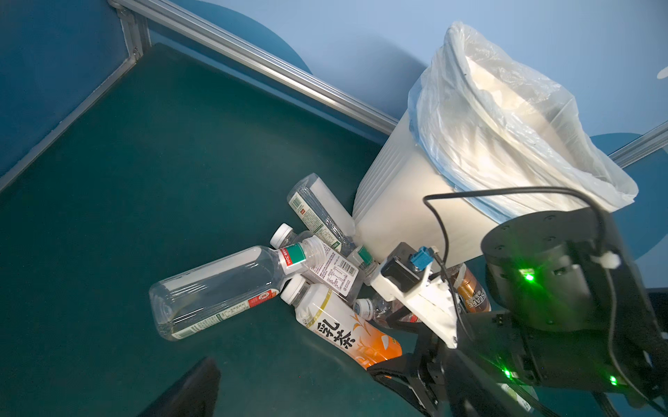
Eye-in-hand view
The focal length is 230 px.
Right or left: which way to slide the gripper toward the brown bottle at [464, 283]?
right

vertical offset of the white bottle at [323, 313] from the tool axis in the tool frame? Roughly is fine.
0.14 metres down

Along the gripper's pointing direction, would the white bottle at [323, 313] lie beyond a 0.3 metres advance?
no

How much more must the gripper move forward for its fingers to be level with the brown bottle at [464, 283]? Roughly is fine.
0.29 metres

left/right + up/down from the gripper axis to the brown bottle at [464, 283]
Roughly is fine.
0.26 metres right; 0.19 metres down

